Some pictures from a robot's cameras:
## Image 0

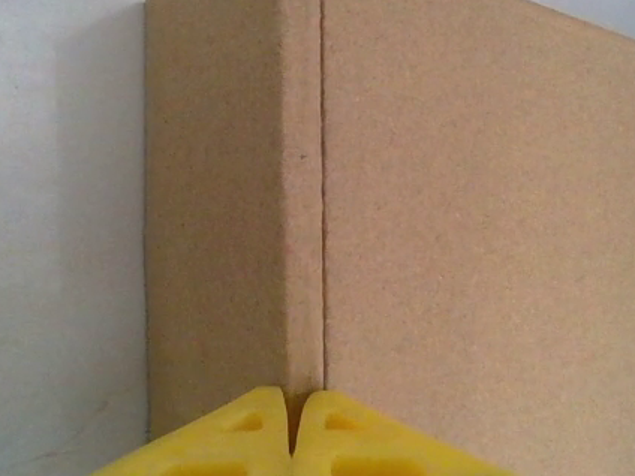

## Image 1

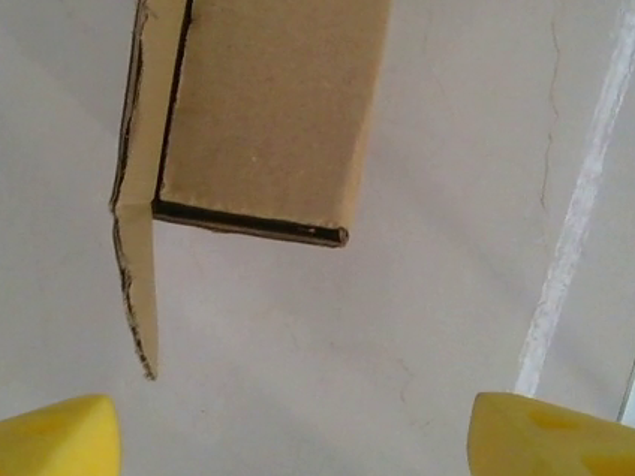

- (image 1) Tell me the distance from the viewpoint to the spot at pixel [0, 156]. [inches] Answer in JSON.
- {"answer_in": 12.2}
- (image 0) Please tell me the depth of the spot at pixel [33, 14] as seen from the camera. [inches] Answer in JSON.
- {"answer_in": 4.3}
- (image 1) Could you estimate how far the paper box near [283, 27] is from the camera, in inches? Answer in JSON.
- {"answer_in": 5.8}
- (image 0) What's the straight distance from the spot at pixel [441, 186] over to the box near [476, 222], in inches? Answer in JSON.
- {"answer_in": 0.5}
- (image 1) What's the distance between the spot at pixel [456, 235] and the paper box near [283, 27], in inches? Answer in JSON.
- {"answer_in": 7.2}
